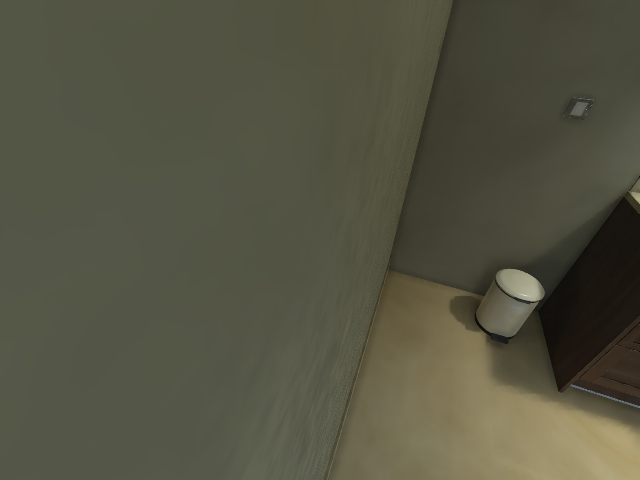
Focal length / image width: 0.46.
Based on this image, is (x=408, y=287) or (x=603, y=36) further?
(x=408, y=287)

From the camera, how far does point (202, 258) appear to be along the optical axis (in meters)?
0.088

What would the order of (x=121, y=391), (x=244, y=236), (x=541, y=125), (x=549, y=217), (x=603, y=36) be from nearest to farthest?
(x=121, y=391)
(x=244, y=236)
(x=603, y=36)
(x=541, y=125)
(x=549, y=217)

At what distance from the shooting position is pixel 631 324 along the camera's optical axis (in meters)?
1.272

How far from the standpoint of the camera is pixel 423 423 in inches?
57.78

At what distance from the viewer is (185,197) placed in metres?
0.075

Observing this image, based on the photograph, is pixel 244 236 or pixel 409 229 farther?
pixel 409 229

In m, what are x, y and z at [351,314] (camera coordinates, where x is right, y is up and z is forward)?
(0.058, -0.136, 0.561)

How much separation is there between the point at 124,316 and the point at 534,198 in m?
2.027

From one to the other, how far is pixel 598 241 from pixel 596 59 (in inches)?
35.10

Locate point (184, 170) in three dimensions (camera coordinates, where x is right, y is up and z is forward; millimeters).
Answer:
(-32, 16, 73)

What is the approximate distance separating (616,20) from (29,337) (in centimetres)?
188.8

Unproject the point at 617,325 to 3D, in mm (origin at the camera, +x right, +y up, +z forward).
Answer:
(1298, -373, 1340)

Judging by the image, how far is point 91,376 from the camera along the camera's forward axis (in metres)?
0.063

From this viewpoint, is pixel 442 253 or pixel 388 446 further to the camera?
pixel 442 253

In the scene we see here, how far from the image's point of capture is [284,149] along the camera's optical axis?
0.398 ft

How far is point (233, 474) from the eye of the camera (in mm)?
162

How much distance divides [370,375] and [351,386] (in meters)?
0.213

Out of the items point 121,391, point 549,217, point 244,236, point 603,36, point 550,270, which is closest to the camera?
point 121,391

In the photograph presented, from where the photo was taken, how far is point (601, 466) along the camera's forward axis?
4.468ft

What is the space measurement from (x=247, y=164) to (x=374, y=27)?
0.168m

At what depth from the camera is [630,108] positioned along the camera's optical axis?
4.376ft

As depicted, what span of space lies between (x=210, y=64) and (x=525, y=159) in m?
1.899
